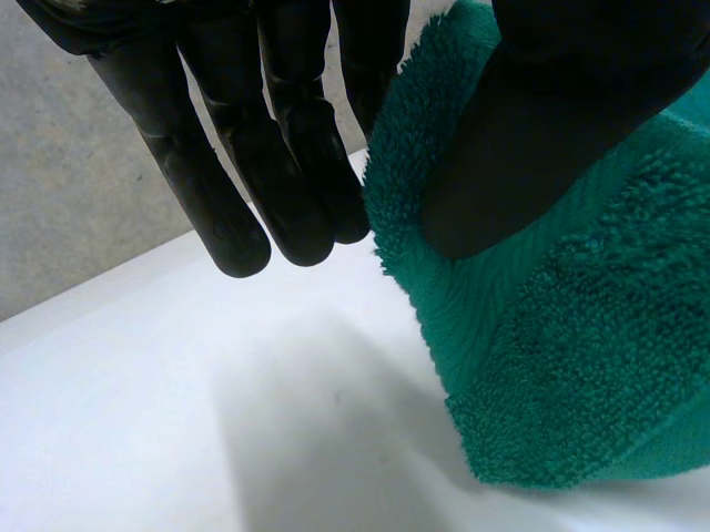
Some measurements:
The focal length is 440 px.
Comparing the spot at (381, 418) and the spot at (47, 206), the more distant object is the spot at (47, 206).
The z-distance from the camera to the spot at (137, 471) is 232 millimeters.
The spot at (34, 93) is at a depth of 545 millimeters.
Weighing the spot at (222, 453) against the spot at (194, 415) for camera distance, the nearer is the spot at (222, 453).
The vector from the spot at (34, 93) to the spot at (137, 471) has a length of 539 millimeters.
